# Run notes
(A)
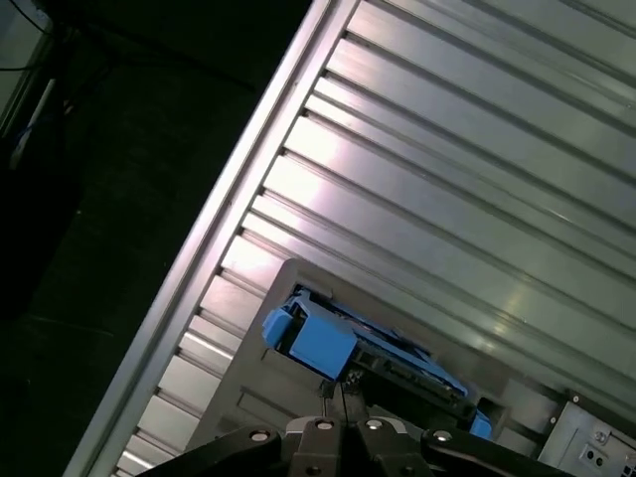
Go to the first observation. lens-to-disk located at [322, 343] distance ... 19 cm
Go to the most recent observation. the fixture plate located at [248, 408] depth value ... 32 cm
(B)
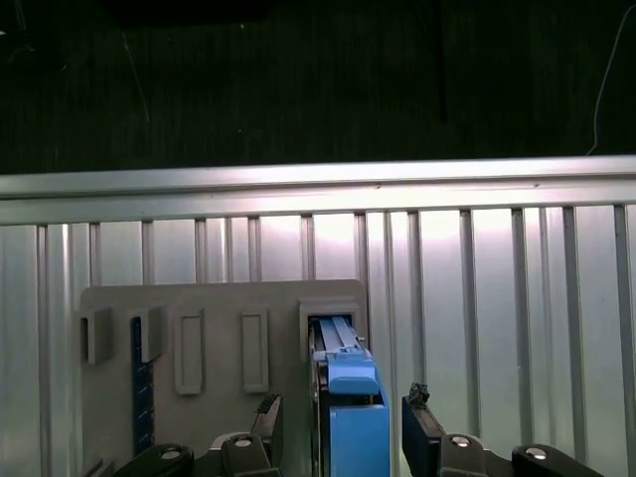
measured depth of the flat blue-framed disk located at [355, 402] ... 14 cm
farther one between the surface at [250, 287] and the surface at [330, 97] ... the surface at [330, 97]
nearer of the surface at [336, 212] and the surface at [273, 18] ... the surface at [336, 212]
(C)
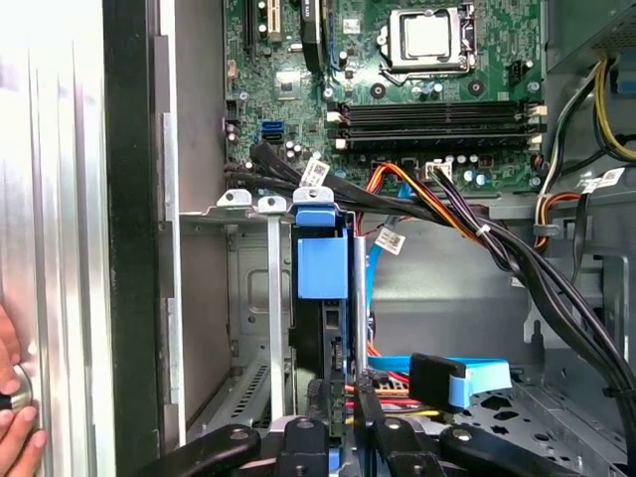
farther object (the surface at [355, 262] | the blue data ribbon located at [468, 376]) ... the surface at [355, 262]
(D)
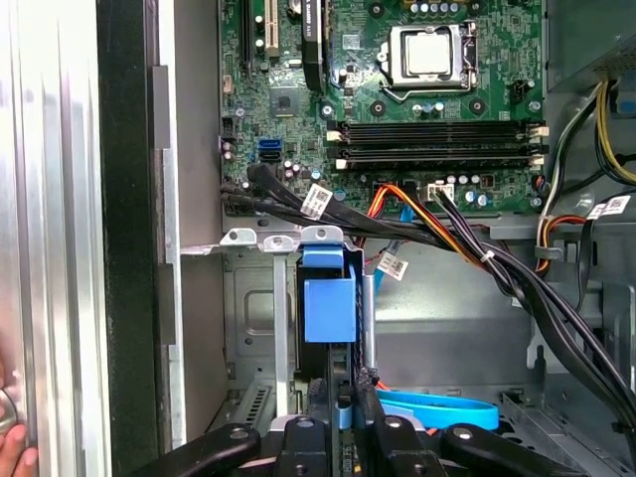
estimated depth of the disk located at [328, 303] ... 16 cm
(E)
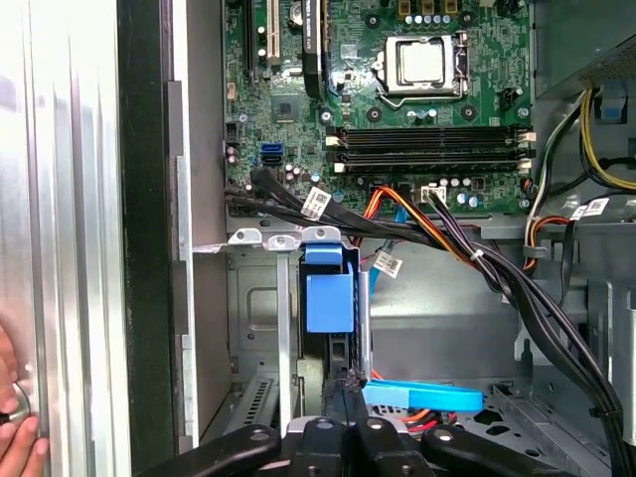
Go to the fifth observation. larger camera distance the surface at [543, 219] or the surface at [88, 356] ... the surface at [88, 356]
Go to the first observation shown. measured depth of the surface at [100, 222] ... 114 cm
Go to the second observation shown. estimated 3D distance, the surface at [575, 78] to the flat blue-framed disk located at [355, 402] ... 131 cm
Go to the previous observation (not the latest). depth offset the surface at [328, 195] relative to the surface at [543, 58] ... -7 cm
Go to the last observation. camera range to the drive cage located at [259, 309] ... 33 cm
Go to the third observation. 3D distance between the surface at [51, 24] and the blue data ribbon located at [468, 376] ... 42 cm
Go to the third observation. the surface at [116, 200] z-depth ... 15 cm
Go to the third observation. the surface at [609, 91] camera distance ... 30 cm
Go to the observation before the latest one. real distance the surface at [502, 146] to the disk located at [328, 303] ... 21 cm
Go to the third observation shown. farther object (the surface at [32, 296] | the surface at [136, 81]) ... the surface at [32, 296]
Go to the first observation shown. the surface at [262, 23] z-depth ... 114 cm
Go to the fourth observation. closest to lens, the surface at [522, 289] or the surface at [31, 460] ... the surface at [522, 289]
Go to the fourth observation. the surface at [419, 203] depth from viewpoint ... 25 cm
